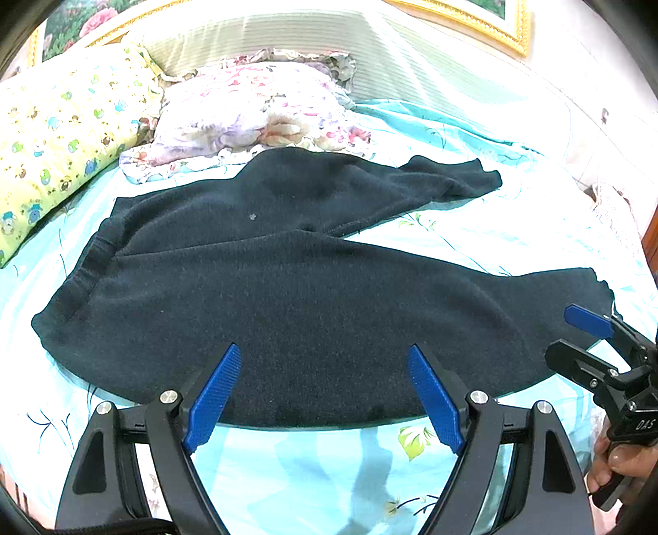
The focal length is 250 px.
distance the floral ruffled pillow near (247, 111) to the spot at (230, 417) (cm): 43.9
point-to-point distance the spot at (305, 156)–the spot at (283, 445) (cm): 30.7
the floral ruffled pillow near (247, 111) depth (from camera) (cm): 35.5
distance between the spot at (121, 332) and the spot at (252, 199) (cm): 18.9
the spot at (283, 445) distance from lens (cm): 12.2
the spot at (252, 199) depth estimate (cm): 26.1
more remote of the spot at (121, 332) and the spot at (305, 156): spot at (305, 156)
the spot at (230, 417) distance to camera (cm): 12.9
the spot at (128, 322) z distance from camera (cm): 16.0
